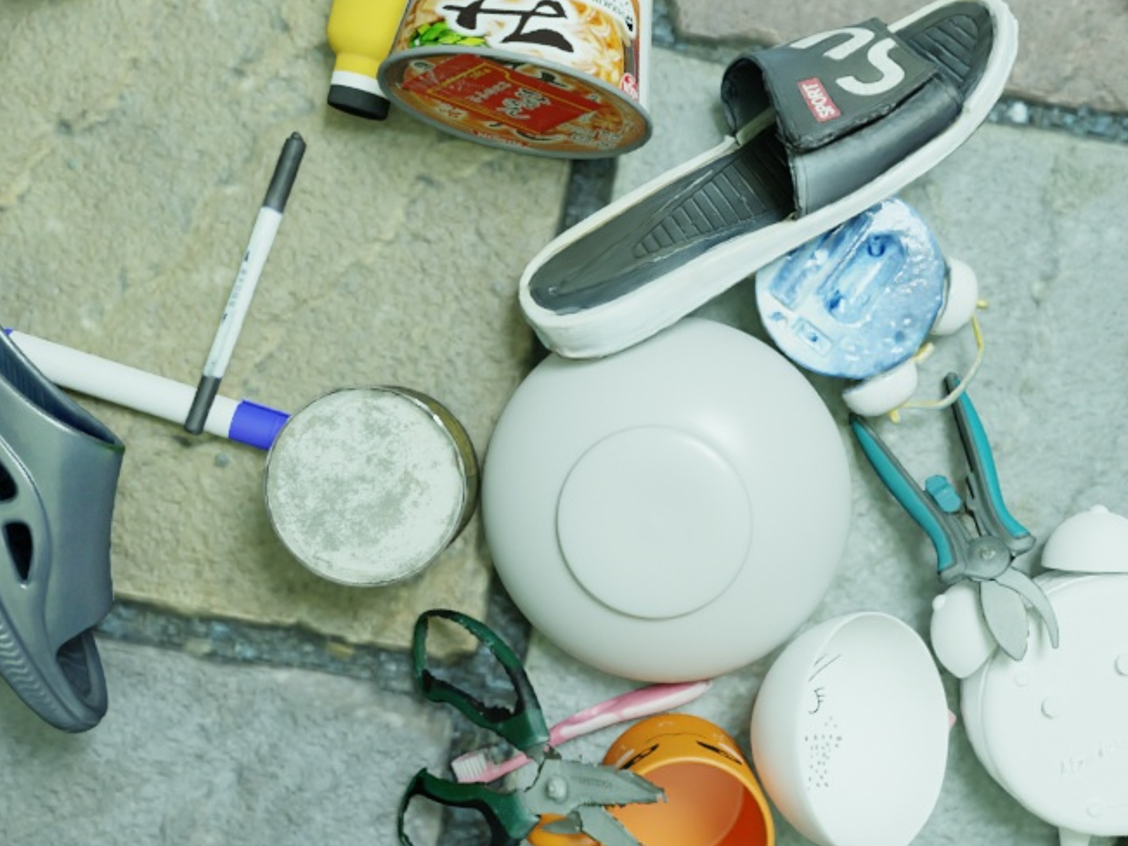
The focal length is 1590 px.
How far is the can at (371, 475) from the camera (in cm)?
73.7
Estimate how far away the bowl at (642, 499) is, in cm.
73.3
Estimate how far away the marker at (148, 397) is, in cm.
75.6
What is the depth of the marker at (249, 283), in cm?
74.8
